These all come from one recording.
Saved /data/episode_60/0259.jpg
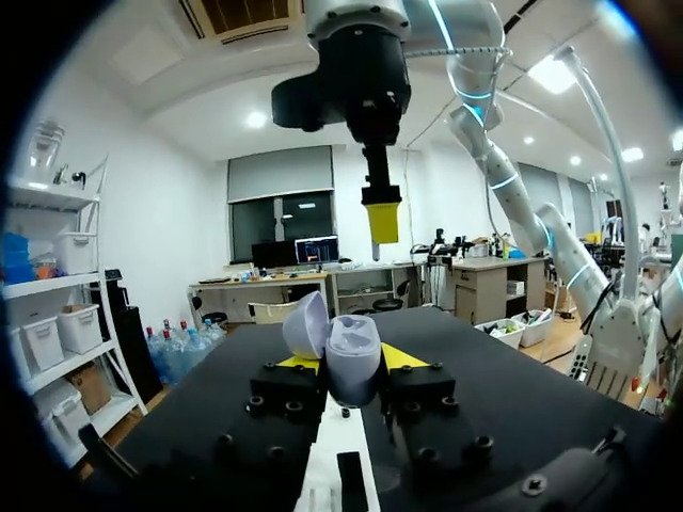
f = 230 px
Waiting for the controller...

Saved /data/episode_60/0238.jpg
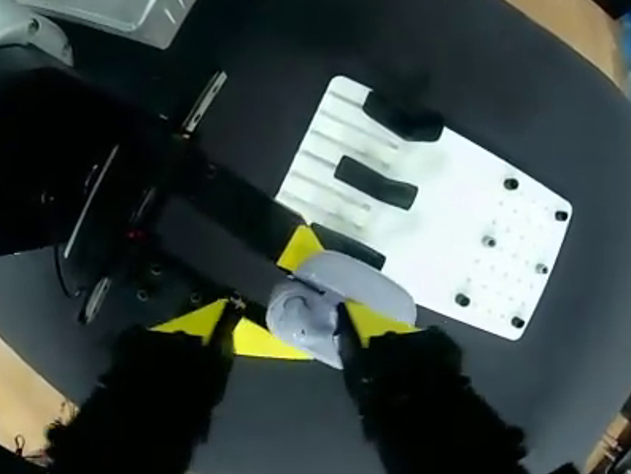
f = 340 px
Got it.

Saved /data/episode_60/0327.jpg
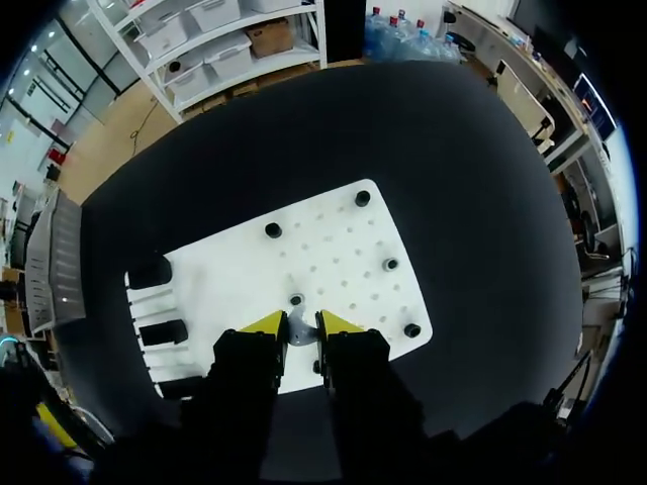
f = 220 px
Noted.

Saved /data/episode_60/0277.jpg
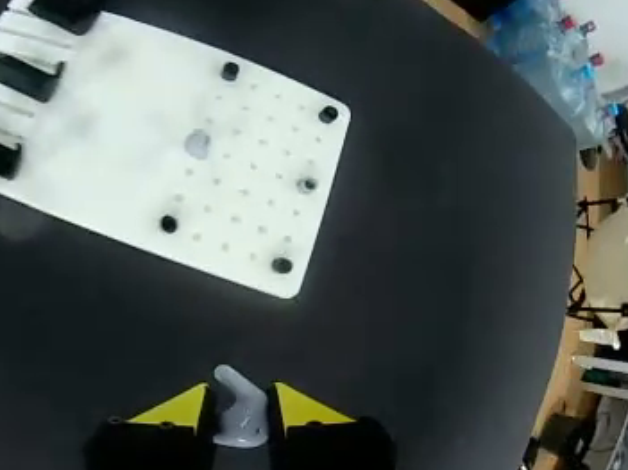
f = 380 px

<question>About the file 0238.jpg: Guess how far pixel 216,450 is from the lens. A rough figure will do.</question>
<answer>Approx. 0.3m.</answer>
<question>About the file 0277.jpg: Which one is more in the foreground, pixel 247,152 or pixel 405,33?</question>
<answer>Pixel 247,152.</answer>
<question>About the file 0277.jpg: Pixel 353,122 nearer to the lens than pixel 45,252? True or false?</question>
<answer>False.</answer>
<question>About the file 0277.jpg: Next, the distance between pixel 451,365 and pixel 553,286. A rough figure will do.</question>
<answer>Approx. 0.2m.</answer>
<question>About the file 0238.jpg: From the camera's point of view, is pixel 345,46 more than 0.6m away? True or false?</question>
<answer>False.</answer>
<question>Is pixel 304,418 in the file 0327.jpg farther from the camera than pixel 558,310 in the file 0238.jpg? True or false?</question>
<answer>False.</answer>
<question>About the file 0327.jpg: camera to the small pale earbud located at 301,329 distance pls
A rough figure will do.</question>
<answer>Approx. 0.1m.</answer>
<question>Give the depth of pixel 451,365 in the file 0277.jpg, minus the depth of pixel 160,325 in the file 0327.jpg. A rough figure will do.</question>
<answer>0.2m.</answer>
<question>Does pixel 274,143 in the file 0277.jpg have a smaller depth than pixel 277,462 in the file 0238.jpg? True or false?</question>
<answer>True.</answer>
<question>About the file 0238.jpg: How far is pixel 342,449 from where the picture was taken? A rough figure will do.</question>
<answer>Approx. 0.3m.</answer>
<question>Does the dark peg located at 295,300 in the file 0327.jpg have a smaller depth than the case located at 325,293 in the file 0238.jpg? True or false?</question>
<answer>False.</answer>
